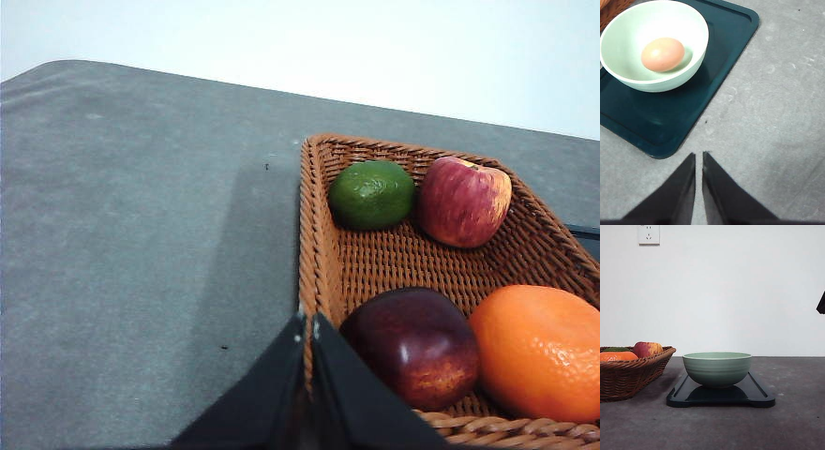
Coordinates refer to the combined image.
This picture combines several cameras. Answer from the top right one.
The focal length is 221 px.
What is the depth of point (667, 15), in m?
0.308
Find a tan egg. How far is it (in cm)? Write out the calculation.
Location: (662, 54)
Edges: (641, 54), (684, 54)
Size in pixels = 684 - 641 = 43 px
True size ≈ 5.6 cm
Depth = focal length × true size / size in pixels = 221 × 5.6 / 43 = 28.8 cm
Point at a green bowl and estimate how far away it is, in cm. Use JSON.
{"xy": [631, 72], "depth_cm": 29.5}
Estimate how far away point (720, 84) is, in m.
0.302
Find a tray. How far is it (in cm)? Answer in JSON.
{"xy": [684, 111], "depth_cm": 28.5}
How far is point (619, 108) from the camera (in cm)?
29.6
